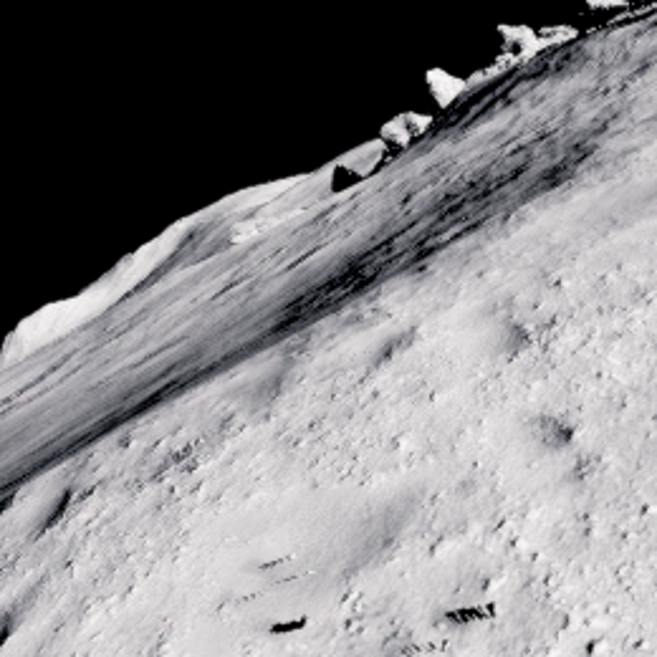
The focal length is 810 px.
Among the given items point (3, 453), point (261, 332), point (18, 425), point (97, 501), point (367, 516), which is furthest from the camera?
point (18, 425)

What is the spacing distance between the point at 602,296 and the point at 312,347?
273cm

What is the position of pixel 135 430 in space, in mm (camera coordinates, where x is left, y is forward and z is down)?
(1878, 7624, 974)

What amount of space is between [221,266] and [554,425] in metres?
21.3

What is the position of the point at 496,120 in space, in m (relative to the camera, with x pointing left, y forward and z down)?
(-5.65, 28.43, -7.24)

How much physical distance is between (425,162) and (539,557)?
841 inches

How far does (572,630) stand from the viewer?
412 cm

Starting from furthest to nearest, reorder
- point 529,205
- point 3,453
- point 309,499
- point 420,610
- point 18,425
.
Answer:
1. point 18,425
2. point 3,453
3. point 529,205
4. point 309,499
5. point 420,610

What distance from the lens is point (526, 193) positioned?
1183 cm

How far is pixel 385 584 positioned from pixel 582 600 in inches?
43.4

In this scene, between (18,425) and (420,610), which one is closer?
(420,610)

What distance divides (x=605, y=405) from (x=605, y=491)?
0.87 m

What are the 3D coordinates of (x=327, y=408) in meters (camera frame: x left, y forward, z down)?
(0.05, 6.79, 0.65)

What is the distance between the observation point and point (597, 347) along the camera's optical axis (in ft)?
20.5

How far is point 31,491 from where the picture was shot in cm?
748

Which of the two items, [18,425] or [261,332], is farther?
[18,425]

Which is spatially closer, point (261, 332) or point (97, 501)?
point (97, 501)

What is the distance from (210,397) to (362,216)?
47.2 ft

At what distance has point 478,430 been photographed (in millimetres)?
5828

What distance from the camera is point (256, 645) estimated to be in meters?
4.73

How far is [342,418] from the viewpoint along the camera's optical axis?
21.6ft

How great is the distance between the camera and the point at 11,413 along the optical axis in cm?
2037

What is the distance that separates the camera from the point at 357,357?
291 inches
